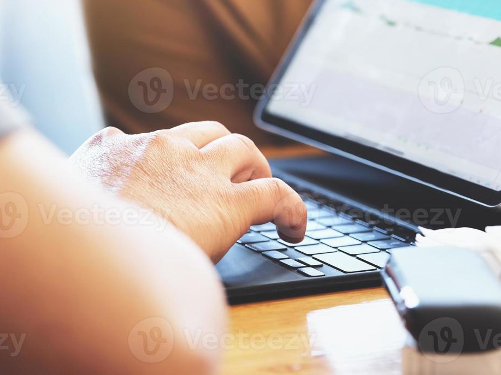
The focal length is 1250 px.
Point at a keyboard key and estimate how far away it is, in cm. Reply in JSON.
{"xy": [344, 263], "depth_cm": 58.2}
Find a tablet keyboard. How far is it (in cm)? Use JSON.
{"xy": [332, 239], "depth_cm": 61.8}
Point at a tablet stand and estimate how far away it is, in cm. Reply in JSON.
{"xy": [441, 210], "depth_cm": 65.3}
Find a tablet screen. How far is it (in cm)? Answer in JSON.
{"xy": [465, 9], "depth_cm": 68.8}
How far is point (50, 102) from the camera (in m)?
0.871
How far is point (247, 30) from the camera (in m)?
0.889
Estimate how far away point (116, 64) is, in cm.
86.4
